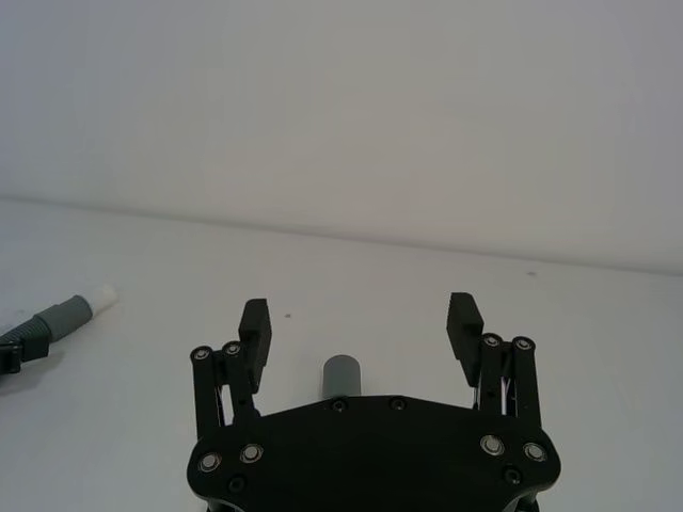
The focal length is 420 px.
<question>What is the distance between the camera and the surface at (593, 269), in millimetres?</question>
<answer>474 mm</answer>
<question>How far away does the surface at (397, 414) sit from the point where this was shot, in millimetres?</question>
<answer>114 mm</answer>
<question>From this vantage point, how far off is the surface at (21, 194), in millimetres?</question>
<answer>577 mm</answer>
